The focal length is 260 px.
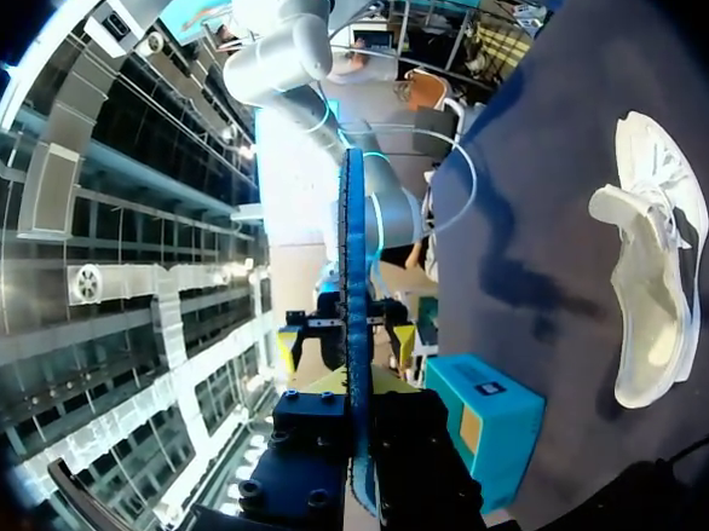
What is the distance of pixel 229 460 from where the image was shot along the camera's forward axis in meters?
3.989

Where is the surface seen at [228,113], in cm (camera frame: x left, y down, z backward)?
(307.6, -369.0, -484.8)

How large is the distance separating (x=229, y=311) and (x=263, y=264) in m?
1.619

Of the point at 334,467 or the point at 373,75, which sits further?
the point at 373,75

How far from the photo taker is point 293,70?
0.309m

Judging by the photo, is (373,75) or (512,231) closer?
(512,231)

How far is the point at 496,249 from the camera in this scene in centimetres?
53.4

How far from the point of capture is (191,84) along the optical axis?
11.396 ft

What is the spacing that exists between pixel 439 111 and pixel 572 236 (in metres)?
1.331

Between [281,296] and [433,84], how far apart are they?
89.25 inches

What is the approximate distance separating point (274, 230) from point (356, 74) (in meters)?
1.453

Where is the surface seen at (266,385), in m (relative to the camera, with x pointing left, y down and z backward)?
(2.390, 3.228, -6.111)

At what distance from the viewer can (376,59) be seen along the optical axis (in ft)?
4.703

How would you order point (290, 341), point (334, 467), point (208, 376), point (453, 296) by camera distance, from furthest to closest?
point (208, 376) → point (453, 296) → point (290, 341) → point (334, 467)

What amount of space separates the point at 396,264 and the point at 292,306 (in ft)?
3.574

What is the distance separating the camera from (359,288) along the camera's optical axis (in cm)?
8.3

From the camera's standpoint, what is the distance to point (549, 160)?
0.313 meters

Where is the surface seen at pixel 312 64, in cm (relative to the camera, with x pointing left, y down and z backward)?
(6.8, -31.7, -30.9)

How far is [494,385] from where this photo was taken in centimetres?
42.8

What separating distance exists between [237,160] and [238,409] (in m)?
6.329

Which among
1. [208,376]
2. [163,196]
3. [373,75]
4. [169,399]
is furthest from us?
[208,376]

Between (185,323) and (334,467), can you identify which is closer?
(334,467)

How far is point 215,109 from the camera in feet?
15.200
